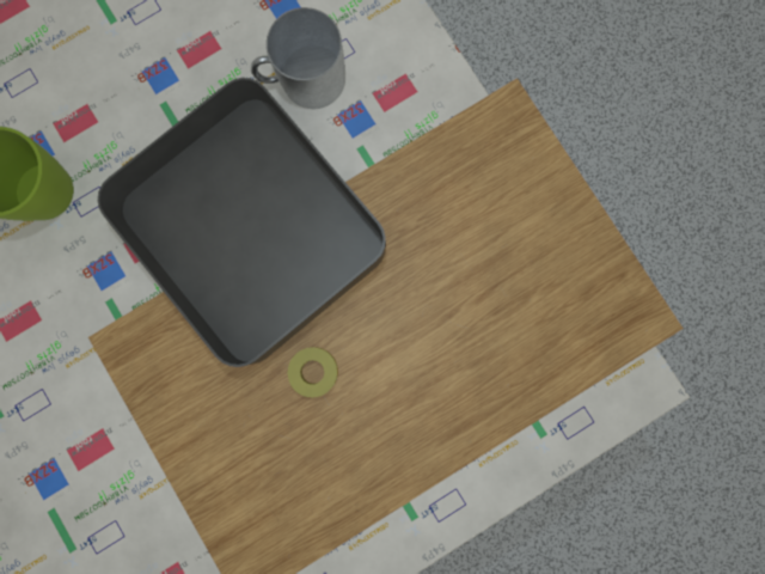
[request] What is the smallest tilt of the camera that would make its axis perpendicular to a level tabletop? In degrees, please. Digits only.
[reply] 5
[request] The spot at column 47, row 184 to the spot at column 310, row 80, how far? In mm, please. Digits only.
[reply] 354
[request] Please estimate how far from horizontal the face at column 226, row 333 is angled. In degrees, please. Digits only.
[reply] 1
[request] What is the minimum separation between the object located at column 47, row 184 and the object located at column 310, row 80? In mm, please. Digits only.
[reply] 279
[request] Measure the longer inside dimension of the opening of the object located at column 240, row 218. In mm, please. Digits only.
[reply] 297
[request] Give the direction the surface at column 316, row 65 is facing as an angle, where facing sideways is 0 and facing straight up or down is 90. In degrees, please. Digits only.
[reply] 90
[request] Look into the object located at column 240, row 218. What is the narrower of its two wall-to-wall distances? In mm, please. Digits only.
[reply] 259
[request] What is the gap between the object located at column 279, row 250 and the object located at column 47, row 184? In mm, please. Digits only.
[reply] 57
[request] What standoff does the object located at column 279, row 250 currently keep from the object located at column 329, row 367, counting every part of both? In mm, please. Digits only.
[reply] 22
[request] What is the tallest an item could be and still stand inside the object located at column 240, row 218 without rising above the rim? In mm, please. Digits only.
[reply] 62
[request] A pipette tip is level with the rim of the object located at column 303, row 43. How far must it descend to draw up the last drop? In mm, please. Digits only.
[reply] 85
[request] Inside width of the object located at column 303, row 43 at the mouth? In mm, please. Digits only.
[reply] 91
